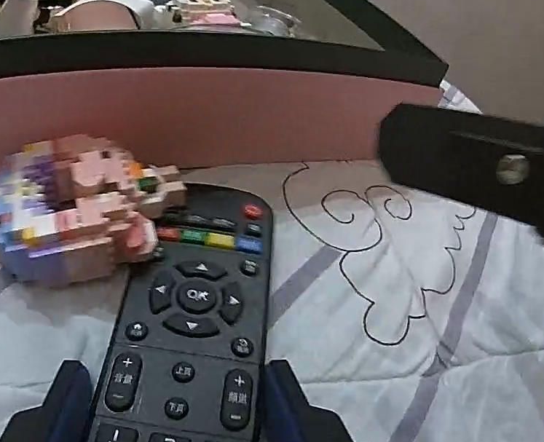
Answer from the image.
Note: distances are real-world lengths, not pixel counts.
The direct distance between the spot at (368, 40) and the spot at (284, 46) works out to 0.112 m.
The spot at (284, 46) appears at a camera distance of 0.158 m.
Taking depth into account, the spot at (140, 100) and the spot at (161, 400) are 0.098 m apart.
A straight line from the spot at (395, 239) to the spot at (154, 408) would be 0.125 m long.
